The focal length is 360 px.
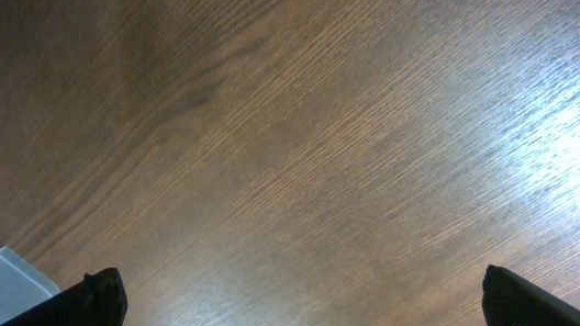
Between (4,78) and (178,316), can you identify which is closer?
(4,78)

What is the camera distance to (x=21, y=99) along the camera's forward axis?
0.26 m

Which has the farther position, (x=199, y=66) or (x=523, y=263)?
(x=523, y=263)

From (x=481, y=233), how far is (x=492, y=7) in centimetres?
15.0

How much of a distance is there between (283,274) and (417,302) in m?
0.11

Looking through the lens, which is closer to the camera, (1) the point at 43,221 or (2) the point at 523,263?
(2) the point at 523,263

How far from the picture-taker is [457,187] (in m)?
0.24

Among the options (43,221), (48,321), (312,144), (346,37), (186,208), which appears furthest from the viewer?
(43,221)

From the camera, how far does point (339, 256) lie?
0.889 feet

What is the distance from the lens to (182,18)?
224 millimetres

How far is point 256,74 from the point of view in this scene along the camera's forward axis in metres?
0.23

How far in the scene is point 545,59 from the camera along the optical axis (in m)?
0.21

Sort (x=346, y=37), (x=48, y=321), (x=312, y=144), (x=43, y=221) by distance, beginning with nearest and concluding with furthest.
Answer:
(x=48, y=321)
(x=346, y=37)
(x=312, y=144)
(x=43, y=221)

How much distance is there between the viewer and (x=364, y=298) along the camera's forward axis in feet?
0.93

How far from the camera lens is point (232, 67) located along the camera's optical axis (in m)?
0.23

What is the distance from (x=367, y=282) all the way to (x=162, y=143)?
187 mm

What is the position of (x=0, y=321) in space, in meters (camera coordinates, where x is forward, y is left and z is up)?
(0.333, 0.267, -0.146)

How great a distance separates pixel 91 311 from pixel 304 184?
0.18 m

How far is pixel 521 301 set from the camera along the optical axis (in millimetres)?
75

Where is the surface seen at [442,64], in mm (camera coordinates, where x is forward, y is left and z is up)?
(215, -93, 61)

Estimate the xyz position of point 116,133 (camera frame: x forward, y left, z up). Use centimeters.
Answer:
(25.7, 12.4, 2.1)

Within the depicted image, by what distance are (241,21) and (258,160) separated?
0.303 feet

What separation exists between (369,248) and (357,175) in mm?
60
